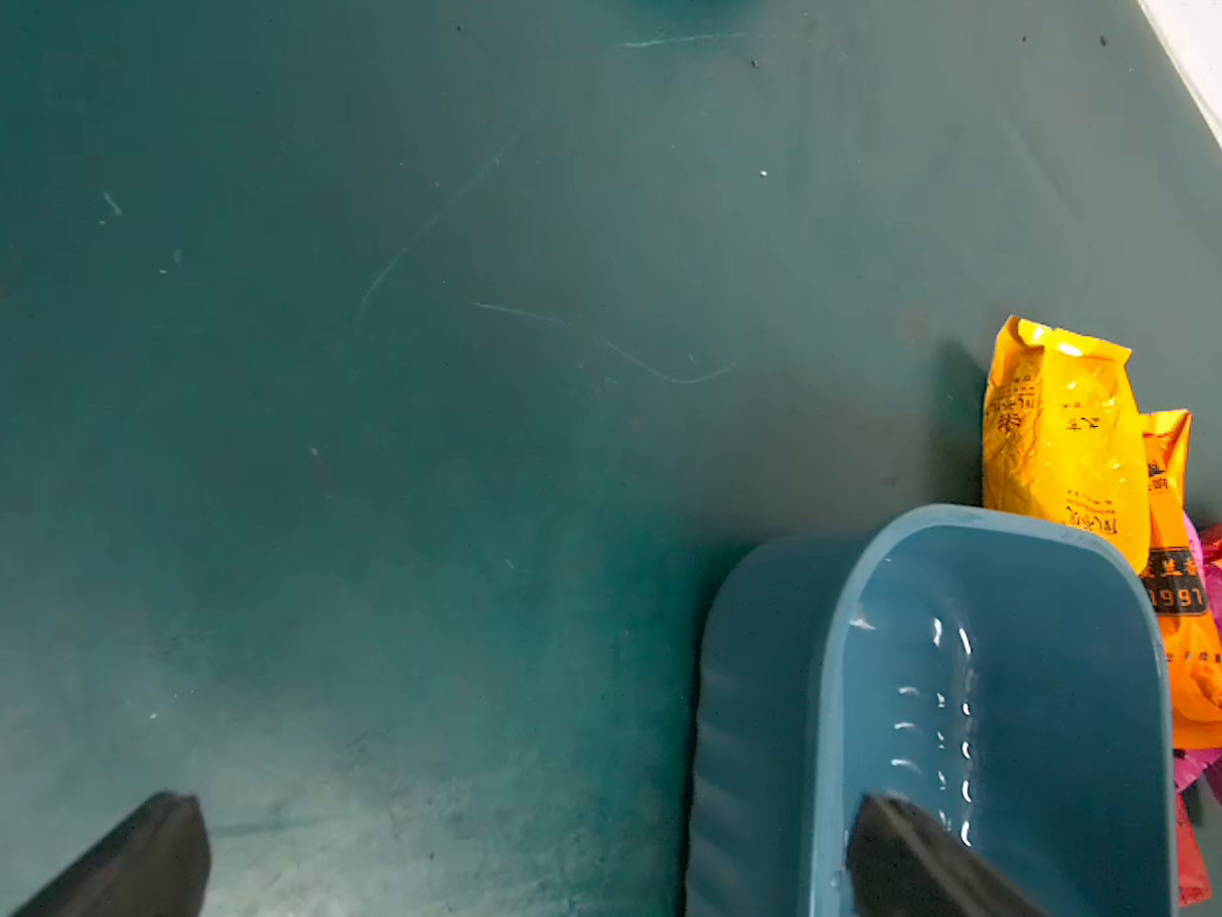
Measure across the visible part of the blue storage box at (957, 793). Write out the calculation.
True size: about 15.4 cm
Opposite edges: (694, 793), (1172, 793)
Apparent size = 1172 - 694 = 478 px
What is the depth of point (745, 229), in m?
0.254
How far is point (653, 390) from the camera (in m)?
0.230
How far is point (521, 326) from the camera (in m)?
0.212
